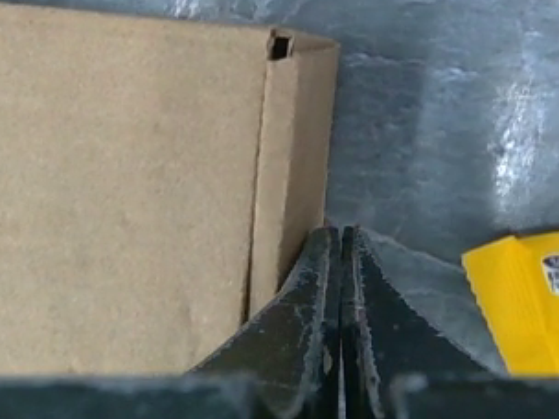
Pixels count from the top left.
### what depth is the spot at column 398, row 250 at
0.172 meters

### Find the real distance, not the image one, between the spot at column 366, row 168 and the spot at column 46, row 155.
0.074 meters

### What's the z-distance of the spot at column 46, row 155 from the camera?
0.171 meters

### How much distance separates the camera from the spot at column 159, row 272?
0.171 meters

